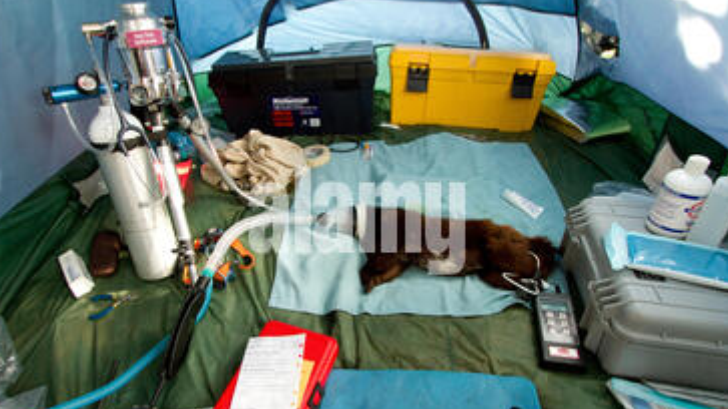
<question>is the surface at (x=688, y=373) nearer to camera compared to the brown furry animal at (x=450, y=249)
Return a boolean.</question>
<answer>True</answer>
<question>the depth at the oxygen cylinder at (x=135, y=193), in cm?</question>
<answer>113.1</answer>
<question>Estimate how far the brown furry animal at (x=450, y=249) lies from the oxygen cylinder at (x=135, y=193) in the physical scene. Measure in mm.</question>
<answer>761</answer>
